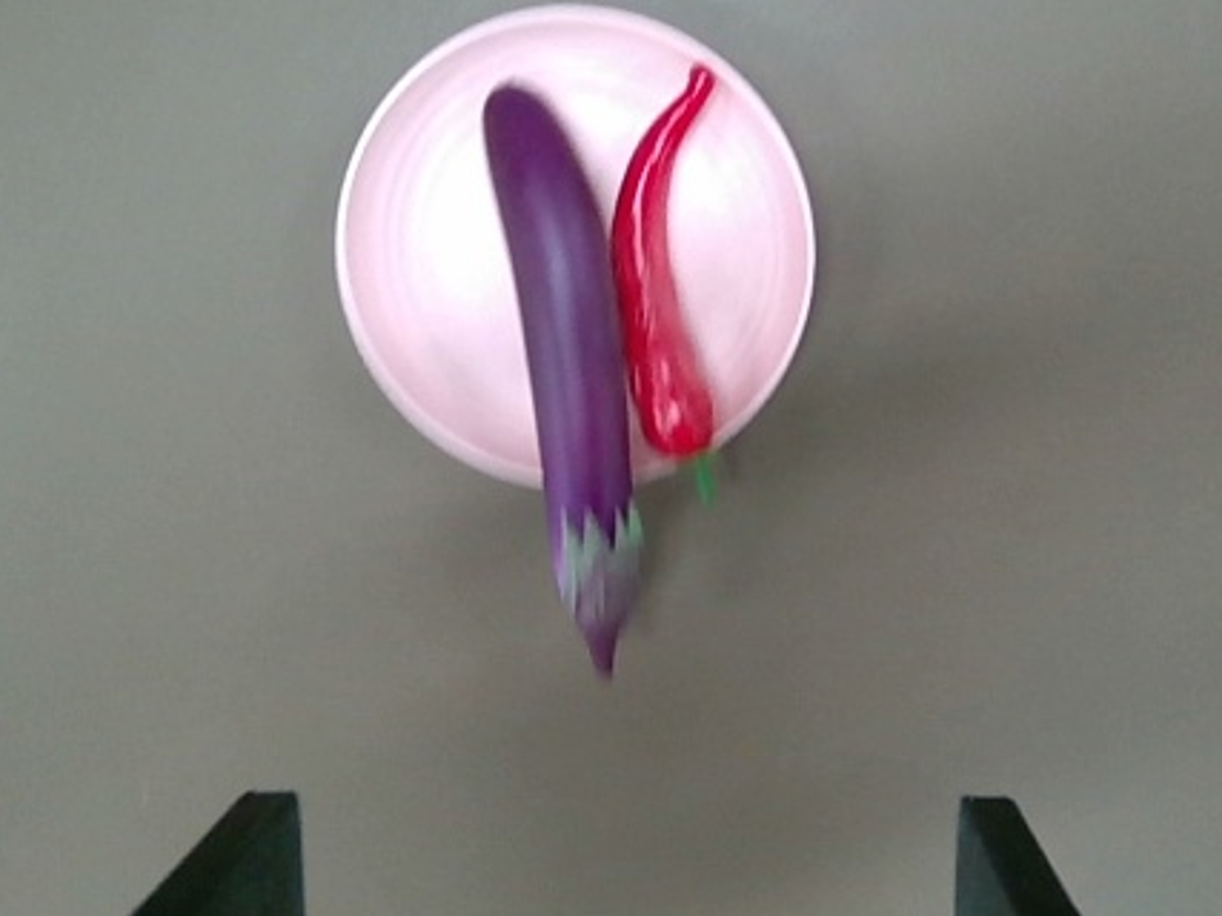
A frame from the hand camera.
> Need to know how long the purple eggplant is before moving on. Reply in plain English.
23.2 cm.
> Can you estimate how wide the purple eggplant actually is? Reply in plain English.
Just about 3.8 cm.
